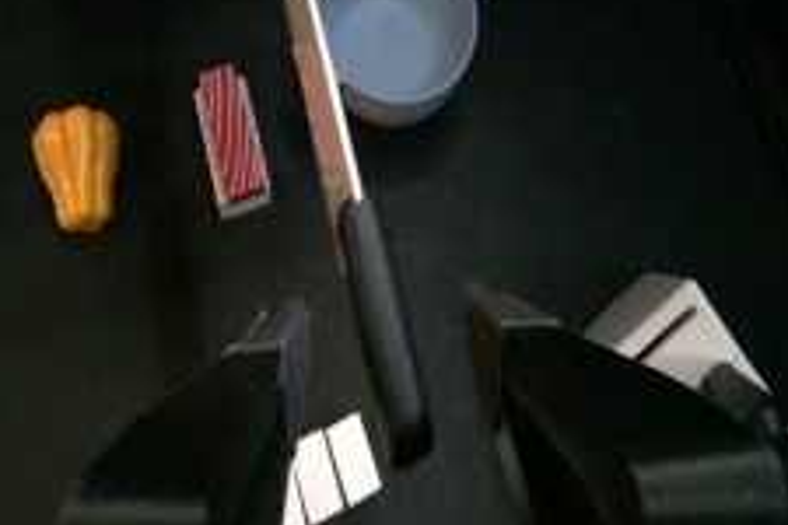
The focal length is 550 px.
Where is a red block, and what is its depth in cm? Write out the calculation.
Position in the image: (236, 134)
Opposite edges: (206, 147), (257, 134)
Size in the image = √((257 − 206)² + (147 − 134)²) = 53 px
Real size ≈ 4.4 cm
Distance from the camera = focal length × real size ÷ size in the image = 550 × 4.4 ÷ 53 = 45.7 cm
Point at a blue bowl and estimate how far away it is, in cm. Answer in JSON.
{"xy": [401, 19], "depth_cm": 52.1}
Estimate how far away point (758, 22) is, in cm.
53.0
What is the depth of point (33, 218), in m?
0.445
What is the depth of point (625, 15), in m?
0.549
